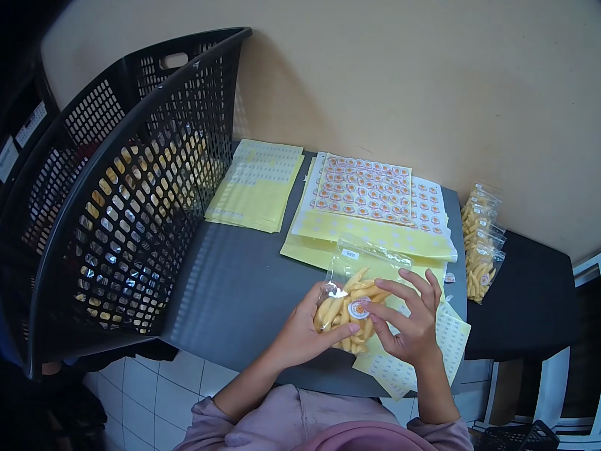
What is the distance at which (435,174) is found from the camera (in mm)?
511

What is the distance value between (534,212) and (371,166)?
0.533 metres

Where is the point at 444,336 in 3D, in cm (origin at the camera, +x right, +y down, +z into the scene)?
(27.1, 21.3, 34.2)

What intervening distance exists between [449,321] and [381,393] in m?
0.192

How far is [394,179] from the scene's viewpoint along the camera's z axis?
50.6 centimetres

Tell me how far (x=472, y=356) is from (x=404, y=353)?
1.086 m

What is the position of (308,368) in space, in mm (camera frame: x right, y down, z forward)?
(5, 224, 316)

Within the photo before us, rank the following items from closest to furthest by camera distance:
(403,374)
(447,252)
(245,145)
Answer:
(403,374) < (447,252) < (245,145)

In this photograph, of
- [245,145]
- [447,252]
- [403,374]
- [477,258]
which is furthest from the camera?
[245,145]

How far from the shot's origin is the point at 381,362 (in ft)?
1.077

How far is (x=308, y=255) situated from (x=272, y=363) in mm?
215

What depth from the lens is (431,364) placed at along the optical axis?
0.221 metres

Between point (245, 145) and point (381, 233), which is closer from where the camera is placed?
point (381, 233)

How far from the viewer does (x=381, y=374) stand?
319 mm

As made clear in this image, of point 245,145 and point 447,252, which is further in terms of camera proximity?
point 245,145

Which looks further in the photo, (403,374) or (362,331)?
(403,374)

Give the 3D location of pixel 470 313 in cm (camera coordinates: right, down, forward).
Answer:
(64.3, 33.7, 66.1)

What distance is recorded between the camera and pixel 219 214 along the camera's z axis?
46.6 centimetres

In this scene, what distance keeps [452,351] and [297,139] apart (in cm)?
57.7

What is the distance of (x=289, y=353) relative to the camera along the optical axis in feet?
0.771

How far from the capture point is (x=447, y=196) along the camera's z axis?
49.8cm

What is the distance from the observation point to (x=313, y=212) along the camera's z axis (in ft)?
1.510

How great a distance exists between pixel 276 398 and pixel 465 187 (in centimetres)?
63.8
